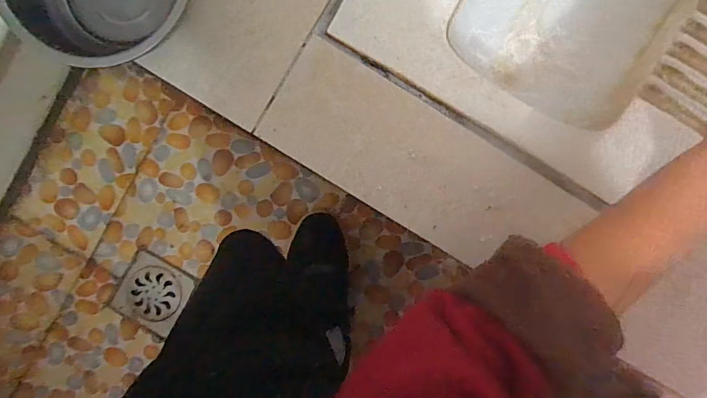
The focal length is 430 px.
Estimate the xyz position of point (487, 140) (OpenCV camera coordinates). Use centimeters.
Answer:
(13.7, -6.0, 44.7)

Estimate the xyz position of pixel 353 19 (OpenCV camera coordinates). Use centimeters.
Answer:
(0.0, -18.4, 44.5)

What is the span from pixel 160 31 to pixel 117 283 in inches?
17.88

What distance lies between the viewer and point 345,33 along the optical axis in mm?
445

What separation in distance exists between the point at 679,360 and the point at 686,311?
0.052m

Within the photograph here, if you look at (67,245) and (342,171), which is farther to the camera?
(67,245)

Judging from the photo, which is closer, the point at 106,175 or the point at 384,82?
the point at 384,82

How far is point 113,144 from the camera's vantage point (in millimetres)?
649

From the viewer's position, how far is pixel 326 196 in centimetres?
65.2

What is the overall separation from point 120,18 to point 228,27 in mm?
117

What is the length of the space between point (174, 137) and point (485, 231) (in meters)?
0.471

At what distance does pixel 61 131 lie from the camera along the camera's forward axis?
63.9 cm

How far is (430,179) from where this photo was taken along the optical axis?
1.485 feet

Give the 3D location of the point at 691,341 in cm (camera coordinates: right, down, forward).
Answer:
(35.6, 15.0, 46.4)

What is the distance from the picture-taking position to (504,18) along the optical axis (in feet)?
1.674

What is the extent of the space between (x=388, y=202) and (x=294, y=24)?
0.678 feet

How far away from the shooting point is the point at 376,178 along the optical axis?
1.494 ft

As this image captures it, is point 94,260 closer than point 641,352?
No

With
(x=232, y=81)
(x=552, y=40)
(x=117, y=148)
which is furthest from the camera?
(x=117, y=148)

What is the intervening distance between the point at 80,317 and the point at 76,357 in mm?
73

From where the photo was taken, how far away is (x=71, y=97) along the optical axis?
2.111ft

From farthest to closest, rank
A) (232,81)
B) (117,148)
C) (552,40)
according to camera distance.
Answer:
(117,148) → (552,40) → (232,81)

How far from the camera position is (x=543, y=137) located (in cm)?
44.8
